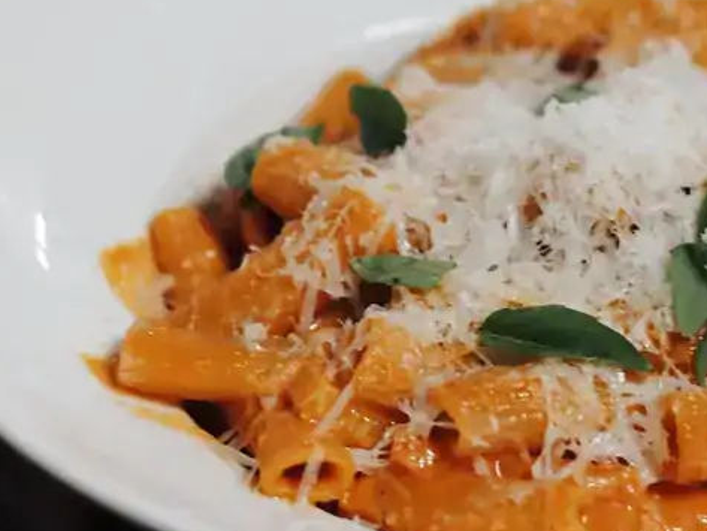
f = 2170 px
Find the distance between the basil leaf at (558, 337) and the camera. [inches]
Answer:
14.9 inches
